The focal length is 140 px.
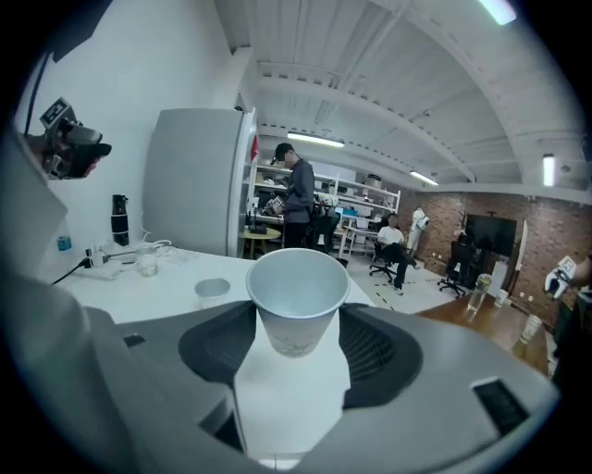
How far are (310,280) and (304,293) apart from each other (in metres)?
0.015

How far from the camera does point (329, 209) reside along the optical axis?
1.942 metres

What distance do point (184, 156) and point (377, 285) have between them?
287.6 cm

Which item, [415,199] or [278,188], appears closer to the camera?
[278,188]

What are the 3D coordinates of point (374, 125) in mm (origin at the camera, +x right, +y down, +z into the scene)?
(1601, -2236, 2194)

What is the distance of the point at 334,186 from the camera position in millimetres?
3480

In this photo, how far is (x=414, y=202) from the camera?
13.594 feet

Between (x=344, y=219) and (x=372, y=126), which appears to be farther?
(x=344, y=219)

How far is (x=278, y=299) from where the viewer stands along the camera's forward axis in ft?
0.378

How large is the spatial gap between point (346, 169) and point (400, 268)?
3.340 meters

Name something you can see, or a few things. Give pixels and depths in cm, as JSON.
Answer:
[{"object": "cup", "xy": [297, 299], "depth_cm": 11.9}]

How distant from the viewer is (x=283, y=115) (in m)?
2.453

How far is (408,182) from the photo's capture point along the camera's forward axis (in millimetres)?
3952

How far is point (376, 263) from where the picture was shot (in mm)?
3176

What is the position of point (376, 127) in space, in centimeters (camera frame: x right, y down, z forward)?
(168.2, -223.1, 222.5)

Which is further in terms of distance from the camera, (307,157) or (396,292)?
(307,157)

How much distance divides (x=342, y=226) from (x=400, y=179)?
3045mm

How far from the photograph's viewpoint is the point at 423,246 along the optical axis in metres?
3.885
